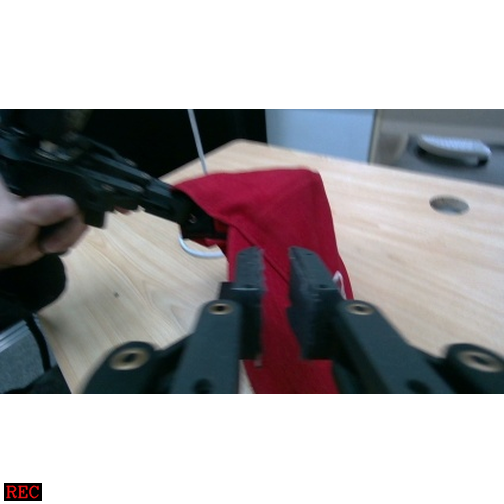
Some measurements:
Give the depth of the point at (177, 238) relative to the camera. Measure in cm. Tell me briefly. The camera is 42.9cm from the point at (177, 238).
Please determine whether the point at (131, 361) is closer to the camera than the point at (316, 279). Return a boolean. True
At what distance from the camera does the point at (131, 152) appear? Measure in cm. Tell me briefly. The point at (131, 152) sits about 120.8cm away.
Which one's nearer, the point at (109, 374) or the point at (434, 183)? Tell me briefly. The point at (109, 374), I think.
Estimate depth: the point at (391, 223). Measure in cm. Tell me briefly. The depth is 37.9cm.
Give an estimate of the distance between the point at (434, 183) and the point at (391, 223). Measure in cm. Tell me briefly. Just about 14.6cm.
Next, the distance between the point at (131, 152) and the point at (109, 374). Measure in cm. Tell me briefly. I'd say 136.5cm.
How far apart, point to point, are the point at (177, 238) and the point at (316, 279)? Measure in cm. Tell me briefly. 37.6cm or so.
